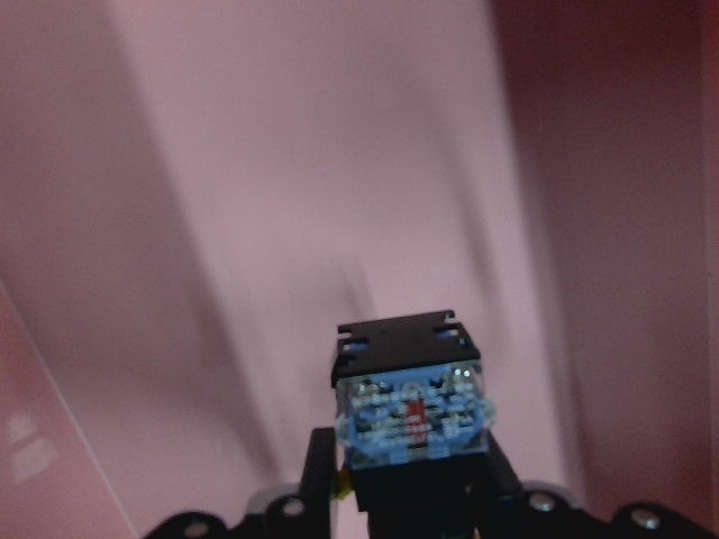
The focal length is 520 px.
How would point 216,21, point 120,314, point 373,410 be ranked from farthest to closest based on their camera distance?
point 120,314 → point 216,21 → point 373,410

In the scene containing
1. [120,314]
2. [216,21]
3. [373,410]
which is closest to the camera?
[373,410]

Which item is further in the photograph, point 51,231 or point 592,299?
point 592,299

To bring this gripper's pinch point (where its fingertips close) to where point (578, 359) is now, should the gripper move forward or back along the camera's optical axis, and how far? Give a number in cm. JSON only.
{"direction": "forward", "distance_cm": 1.9}

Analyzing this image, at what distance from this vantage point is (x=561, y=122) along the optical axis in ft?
0.501

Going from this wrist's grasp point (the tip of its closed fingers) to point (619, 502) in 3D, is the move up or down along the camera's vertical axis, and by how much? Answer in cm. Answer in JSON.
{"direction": "down", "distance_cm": 3.2}

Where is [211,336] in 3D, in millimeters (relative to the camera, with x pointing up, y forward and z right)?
(-20, 164, -47)

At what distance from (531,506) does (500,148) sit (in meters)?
0.097

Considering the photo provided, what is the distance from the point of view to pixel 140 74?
0.453 ft

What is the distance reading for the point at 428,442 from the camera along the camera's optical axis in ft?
0.384

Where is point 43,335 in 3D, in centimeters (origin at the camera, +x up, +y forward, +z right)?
(-1.9, 15.8, -9.7)

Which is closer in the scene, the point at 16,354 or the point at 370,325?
the point at 370,325

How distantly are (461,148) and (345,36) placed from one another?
4.5cm

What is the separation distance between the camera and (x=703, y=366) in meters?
0.185

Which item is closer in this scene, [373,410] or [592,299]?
[373,410]

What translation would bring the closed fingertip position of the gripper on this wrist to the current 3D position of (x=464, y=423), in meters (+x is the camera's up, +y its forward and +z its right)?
(0.024, -0.044, 0.011)

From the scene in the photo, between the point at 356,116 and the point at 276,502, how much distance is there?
10.1cm

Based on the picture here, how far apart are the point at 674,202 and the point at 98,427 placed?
0.198 metres

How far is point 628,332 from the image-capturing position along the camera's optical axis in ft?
0.583

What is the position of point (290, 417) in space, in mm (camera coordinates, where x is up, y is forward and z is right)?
(-49, 175, -24)

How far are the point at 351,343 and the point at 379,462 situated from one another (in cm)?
2.9

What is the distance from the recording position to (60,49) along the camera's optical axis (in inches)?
5.28

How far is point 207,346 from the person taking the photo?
165mm

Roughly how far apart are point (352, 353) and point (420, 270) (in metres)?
0.048

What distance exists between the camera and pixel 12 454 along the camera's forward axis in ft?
0.515

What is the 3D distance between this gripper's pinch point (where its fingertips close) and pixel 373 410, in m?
0.054

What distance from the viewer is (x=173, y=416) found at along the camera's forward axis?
17.1cm
